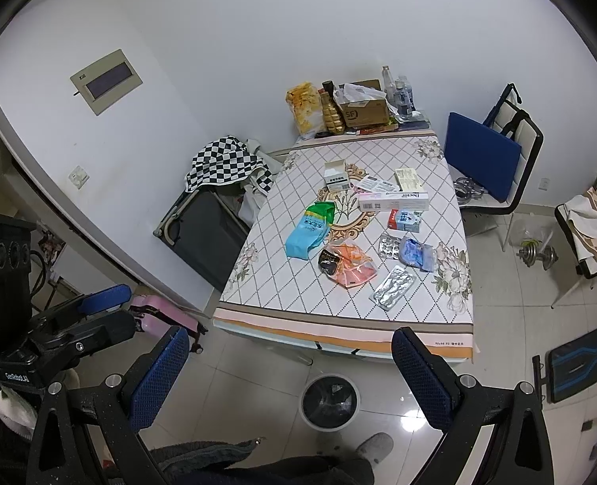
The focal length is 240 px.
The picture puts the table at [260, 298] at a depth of 64.2 cm.
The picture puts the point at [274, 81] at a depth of 106.4 cm.
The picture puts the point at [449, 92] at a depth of 84.0 cm.
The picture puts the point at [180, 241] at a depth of 123.1 cm.
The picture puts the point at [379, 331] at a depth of 47.6 cm.
